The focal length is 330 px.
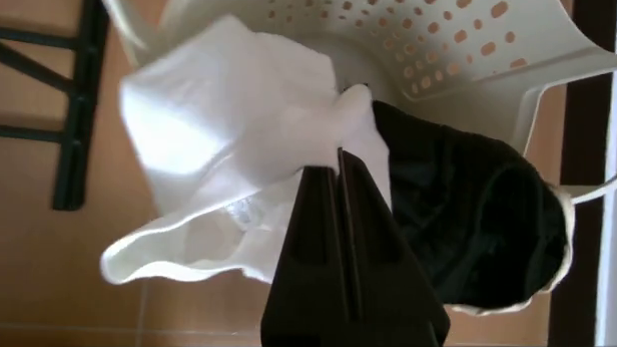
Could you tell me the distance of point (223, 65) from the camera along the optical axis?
0.685 feet

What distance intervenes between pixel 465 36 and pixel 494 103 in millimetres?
102

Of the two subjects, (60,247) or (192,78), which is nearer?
(192,78)

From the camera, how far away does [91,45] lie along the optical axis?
55.8cm

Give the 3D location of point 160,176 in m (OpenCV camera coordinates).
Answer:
(-0.112, 0.002, 0.249)

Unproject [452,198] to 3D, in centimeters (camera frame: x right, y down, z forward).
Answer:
(12.2, 2.1, 27.5)

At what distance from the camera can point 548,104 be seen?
0.69 meters

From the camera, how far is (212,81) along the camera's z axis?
20.8 cm

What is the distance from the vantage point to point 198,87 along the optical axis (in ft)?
0.69

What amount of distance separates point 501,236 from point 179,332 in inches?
21.75

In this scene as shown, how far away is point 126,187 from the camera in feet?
1.91

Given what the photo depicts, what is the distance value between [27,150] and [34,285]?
23.2 centimetres

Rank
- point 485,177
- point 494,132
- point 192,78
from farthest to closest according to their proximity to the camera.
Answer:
point 494,132
point 485,177
point 192,78

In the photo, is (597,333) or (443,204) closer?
(443,204)

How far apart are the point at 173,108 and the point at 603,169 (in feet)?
2.50

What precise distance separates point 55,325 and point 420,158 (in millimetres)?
659

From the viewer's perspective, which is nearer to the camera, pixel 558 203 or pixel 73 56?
pixel 558 203

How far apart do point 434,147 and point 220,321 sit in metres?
0.50

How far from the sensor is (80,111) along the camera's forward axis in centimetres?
55.1

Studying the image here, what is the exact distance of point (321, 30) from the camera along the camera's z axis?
0.58m

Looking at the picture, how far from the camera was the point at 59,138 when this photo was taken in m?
0.56

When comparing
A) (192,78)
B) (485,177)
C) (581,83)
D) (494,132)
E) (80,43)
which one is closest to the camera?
(192,78)

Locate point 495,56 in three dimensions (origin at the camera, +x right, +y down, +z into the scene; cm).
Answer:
(23.7, -14.8, 41.1)
